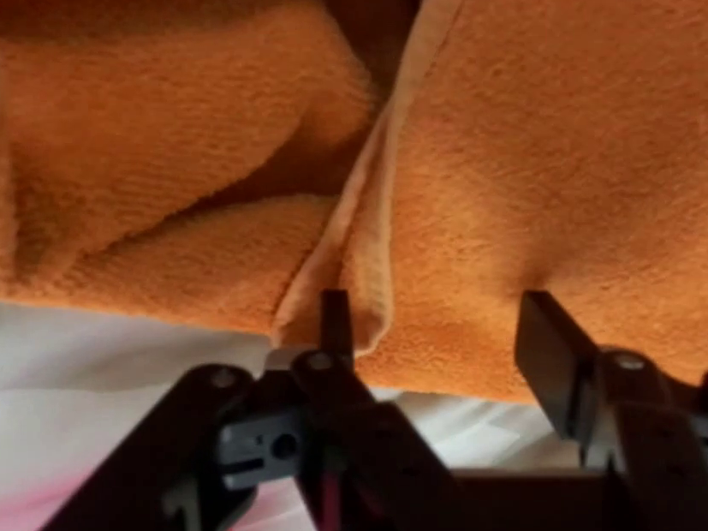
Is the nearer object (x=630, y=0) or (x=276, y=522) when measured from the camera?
(x=630, y=0)

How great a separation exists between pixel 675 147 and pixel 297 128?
86mm

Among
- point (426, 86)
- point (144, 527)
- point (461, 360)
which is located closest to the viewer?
point (144, 527)

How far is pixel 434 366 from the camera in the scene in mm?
191

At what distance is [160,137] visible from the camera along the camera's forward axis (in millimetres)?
126

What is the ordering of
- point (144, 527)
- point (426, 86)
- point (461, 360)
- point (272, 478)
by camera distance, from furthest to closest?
1. point (461, 360)
2. point (426, 86)
3. point (272, 478)
4. point (144, 527)

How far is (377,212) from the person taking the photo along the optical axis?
0.154 metres

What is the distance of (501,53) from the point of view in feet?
0.462

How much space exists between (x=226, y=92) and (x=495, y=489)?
9.3 centimetres

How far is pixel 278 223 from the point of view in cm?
15.4

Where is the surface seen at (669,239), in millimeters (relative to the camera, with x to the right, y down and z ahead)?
(77, -6, 158)

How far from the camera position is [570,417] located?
0.139m

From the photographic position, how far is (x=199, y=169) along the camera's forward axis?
5.13 inches

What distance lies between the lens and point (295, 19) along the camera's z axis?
0.448 ft

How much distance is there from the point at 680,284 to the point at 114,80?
14.5 cm

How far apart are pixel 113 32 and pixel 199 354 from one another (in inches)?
3.43

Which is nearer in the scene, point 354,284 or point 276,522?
point 354,284

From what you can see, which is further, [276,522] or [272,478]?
[276,522]

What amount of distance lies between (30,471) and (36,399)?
0.021m

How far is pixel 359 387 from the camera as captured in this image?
0.114 metres

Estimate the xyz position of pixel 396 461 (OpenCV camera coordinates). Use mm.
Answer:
(6, 28, 89)

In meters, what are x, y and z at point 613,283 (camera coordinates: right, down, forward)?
(0.066, 0.005, 0.165)

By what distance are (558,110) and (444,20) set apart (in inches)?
1.29
